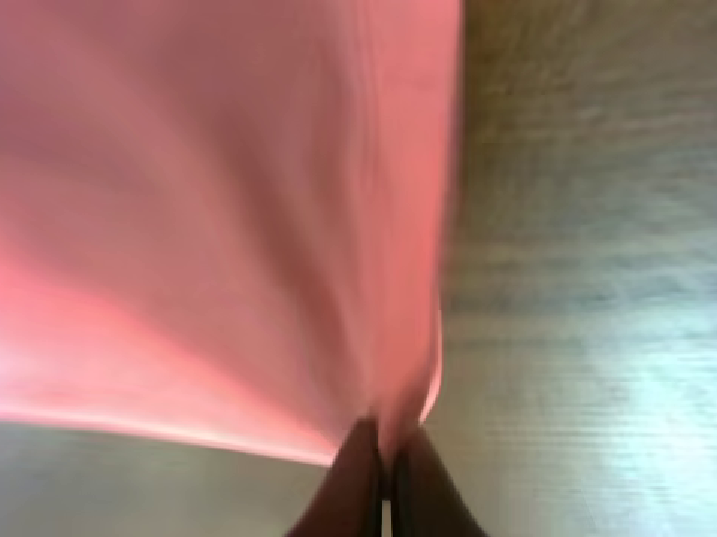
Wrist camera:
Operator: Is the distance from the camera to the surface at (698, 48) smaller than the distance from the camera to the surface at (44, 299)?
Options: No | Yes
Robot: Yes
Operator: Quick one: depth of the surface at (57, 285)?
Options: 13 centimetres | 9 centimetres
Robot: 13 centimetres
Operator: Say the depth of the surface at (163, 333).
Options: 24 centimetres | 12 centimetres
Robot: 12 centimetres
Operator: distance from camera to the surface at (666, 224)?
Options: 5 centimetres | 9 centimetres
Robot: 9 centimetres
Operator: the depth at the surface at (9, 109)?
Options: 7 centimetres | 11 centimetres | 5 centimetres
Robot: 11 centimetres
